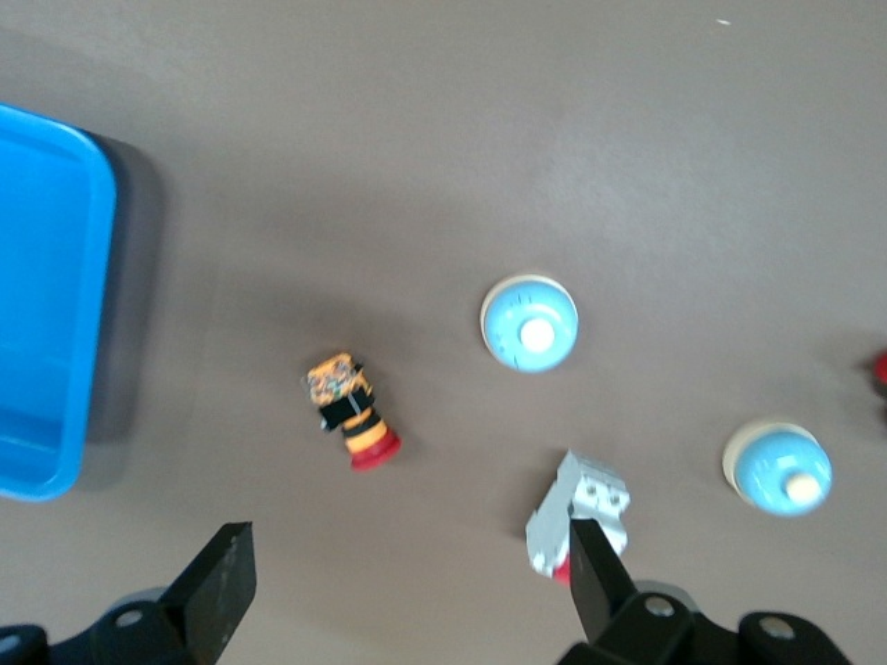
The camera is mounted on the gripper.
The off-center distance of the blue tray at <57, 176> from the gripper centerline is 24 cm to the left.
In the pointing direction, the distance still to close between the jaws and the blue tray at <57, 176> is 20 cm.
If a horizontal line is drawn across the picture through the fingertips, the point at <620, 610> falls below it.
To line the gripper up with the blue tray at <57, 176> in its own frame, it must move 14 cm up.
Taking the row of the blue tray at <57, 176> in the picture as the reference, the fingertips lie below it.
